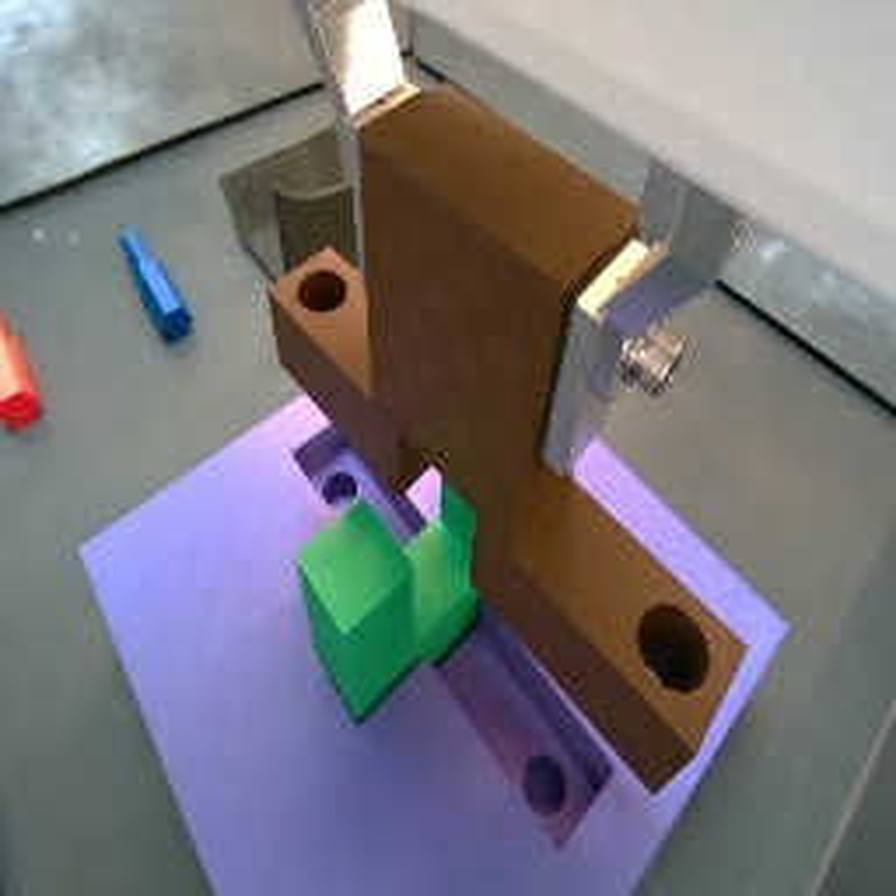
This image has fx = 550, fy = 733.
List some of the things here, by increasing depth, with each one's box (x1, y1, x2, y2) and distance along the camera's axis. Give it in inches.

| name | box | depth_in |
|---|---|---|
| green block | [298, 500, 416, 721] | 7.2 |
| purple base plate | [80, 399, 788, 896] | 8.0 |
| green block | [406, 522, 480, 665] | 9.1 |
| green block | [441, 480, 476, 556] | 9.4 |
| blue peg | [122, 231, 192, 343] | 15.3 |

